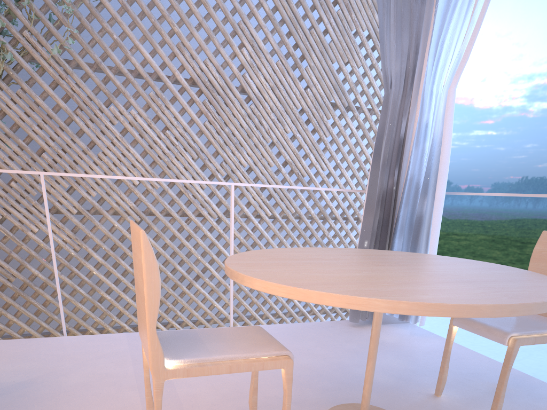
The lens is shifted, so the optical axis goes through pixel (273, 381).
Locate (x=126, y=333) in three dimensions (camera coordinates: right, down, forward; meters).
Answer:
(-0.50, -0.16, 1.49)

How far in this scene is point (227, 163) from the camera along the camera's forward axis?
2961mm

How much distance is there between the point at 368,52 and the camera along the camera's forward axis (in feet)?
10.2

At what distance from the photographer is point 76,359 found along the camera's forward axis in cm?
125

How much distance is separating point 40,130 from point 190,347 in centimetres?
247

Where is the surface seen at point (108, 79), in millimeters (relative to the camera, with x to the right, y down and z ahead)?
(-956, -1749, 2541)

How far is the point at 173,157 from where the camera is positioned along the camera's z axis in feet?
9.18

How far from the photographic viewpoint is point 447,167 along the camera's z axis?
54.2 inches

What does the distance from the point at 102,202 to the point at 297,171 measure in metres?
1.38

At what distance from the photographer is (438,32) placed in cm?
132

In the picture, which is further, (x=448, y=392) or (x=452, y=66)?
(x=452, y=66)

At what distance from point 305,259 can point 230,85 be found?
8.31 feet

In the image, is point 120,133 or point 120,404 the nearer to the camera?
point 120,404

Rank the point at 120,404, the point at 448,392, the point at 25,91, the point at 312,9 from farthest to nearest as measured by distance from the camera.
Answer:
the point at 312,9
the point at 25,91
the point at 448,392
the point at 120,404

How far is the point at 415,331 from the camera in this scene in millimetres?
1683

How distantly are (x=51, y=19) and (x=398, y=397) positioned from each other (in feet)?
9.19

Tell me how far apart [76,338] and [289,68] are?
2552mm

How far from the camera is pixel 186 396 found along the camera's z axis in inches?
41.6

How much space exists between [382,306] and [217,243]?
2.76m

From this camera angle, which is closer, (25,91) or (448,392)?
(448,392)

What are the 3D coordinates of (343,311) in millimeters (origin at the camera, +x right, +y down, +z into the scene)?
(639, -638, 3997)

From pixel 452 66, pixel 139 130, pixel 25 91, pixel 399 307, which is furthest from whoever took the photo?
pixel 139 130

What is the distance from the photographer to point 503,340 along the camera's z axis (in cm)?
91
